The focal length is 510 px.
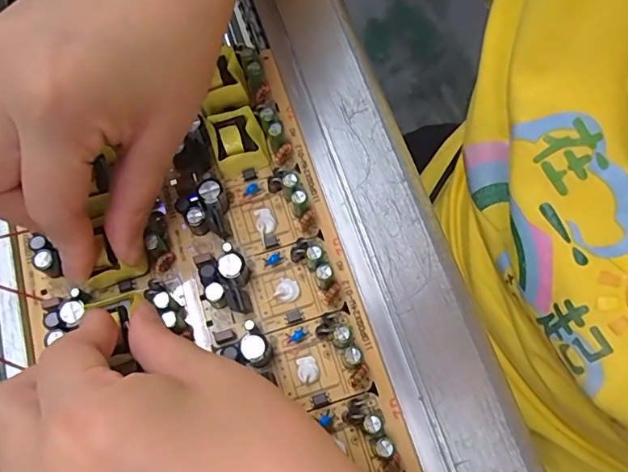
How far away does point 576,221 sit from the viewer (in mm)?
253

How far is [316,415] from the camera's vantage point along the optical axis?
0.716 ft

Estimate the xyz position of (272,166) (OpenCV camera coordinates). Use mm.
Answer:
(-21, -35, 258)

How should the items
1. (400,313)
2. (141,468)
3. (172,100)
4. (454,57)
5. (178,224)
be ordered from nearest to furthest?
(141,468) → (172,100) → (400,313) → (178,224) → (454,57)

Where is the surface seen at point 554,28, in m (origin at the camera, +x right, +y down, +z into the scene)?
(0.113, -0.098, 0.244)

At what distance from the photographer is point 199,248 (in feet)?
0.803

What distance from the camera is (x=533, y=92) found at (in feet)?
0.840

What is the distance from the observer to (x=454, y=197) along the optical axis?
1.276ft

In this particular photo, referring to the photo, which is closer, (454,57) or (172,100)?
(172,100)

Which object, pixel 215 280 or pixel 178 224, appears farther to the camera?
pixel 178 224

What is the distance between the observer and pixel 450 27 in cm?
124.7

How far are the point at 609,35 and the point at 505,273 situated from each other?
134 mm

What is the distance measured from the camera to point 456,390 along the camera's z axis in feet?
0.695

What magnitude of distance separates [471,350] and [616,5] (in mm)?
165

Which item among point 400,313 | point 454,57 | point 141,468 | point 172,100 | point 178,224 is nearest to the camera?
point 141,468

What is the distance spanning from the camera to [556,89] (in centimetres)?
25.2

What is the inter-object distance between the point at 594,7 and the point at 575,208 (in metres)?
0.092

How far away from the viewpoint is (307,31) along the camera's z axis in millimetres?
277

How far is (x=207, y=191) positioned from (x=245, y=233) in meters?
0.028

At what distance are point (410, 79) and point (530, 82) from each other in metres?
0.983

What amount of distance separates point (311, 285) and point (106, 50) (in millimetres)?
129

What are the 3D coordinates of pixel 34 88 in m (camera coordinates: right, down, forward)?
(-0.085, -0.045, 0.154)
